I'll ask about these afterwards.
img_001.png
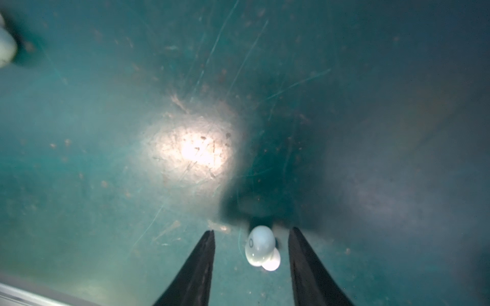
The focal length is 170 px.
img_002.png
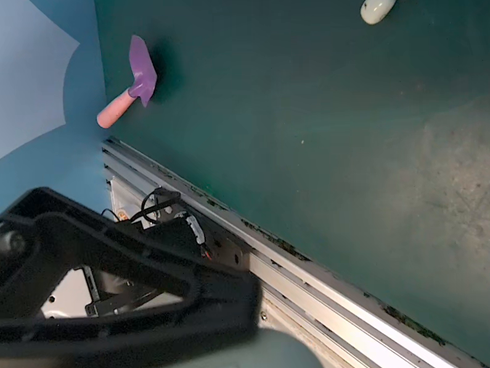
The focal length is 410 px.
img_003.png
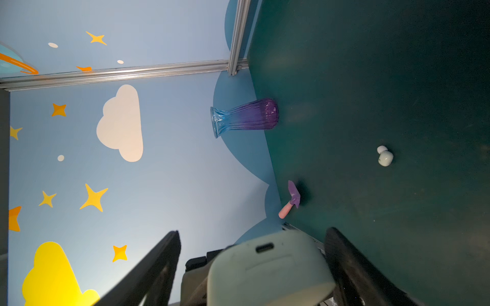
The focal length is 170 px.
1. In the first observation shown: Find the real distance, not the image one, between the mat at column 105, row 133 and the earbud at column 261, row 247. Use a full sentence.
Taking depth into account, the mat at column 105, row 133 and the earbud at column 261, row 247 are 0.108 meters apart.
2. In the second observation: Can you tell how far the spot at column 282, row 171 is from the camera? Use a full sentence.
The spot at column 282, row 171 sits 0.370 meters from the camera.
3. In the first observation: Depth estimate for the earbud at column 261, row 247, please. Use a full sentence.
The earbud at column 261, row 247 has a depth from the camera of 0.097 meters.
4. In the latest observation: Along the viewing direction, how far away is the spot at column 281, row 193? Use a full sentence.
From the lens, the spot at column 281, row 193 is about 0.664 meters away.
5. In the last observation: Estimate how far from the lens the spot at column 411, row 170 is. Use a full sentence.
From the lens, the spot at column 411, row 170 is about 0.227 meters away.
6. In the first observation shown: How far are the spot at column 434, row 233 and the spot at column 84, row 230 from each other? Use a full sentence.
The spot at column 84, row 230 lies at a distance from the spot at column 434, row 233 of about 0.225 meters.
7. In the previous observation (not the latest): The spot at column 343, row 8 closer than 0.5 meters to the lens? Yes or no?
yes
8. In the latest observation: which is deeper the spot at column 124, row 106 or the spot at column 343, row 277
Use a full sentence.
Between the spot at column 124, row 106 and the spot at column 343, row 277, the more distant from the lens is the spot at column 124, row 106.
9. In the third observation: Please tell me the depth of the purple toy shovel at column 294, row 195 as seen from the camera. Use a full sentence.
The estimated depth of the purple toy shovel at column 294, row 195 from the camera is 0.541 meters.
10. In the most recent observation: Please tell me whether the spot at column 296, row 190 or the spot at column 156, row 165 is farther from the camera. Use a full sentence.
Comparing how far the spot at column 296, row 190 and the spot at column 156, row 165 are from the camera, the farther is the spot at column 156, row 165.
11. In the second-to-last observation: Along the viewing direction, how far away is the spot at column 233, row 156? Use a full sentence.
The distance from the camera to the spot at column 233, row 156 is 0.419 meters.
